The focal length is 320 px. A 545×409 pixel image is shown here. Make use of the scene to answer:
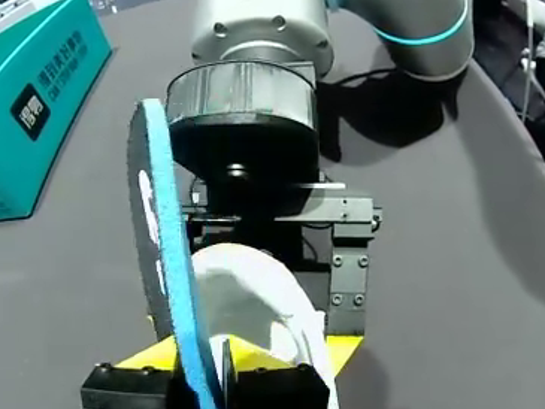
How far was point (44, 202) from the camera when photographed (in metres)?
0.291

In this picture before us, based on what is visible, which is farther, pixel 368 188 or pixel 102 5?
pixel 102 5

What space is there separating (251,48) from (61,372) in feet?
0.912

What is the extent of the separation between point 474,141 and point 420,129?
68 mm

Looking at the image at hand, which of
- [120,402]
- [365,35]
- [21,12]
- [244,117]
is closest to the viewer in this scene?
[120,402]

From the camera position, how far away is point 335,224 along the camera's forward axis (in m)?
0.159

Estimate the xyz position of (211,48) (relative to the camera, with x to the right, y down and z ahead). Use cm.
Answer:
(-3.4, -9.7, 17.7)

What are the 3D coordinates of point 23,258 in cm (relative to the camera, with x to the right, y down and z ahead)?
(-25.6, 5.4, 25.0)

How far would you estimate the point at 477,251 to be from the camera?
8.98 inches

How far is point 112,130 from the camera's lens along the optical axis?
0.344 meters

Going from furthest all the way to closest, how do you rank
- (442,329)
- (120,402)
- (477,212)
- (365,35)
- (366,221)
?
1. (365,35)
2. (477,212)
3. (442,329)
4. (366,221)
5. (120,402)

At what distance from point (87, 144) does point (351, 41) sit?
0.395m

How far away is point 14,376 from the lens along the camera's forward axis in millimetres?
180

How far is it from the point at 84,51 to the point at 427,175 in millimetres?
493

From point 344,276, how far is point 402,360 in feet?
0.307

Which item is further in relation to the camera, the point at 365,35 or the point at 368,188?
the point at 365,35

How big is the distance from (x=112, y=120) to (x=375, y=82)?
33.2 cm

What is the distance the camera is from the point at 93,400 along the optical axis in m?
0.061

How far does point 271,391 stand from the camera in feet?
0.253

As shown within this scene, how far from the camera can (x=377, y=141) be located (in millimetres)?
301

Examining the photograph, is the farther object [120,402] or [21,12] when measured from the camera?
[21,12]

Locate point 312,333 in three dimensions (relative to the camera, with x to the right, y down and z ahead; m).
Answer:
(0.017, 0.049, 0.115)

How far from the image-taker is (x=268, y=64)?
0.115 metres
